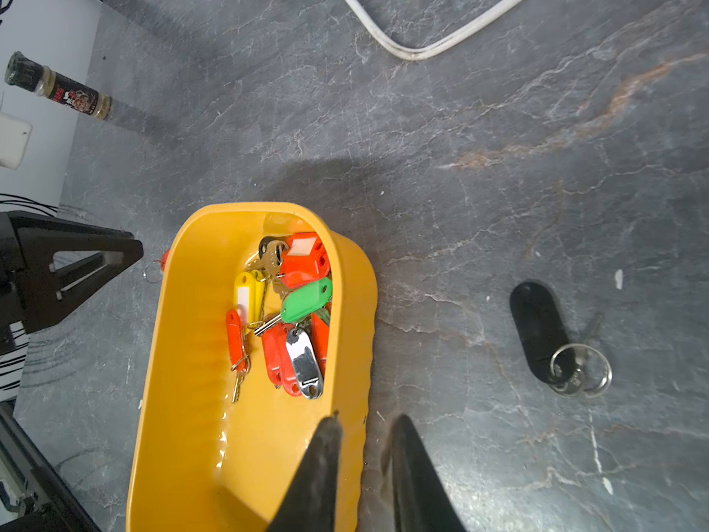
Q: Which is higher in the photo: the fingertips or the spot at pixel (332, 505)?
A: In the photo, the fingertips appear higher than the spot at pixel (332, 505).
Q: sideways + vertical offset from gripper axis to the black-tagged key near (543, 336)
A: Aligning the claw with the black-tagged key near (543, 336) in the tool frame takes 9.2 centimeters to the right and 3.3 centimeters down.
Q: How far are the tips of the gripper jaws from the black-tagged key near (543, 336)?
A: 12.0 centimeters away.
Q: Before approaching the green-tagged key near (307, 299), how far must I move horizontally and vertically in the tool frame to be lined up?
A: Go 4.2 centimeters to the left and 5.5 centimeters down.
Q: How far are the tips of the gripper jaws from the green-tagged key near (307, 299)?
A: 14.6 centimeters away.
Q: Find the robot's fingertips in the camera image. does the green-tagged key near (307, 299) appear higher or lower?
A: The green-tagged key near (307, 299) is higher in the camera image.
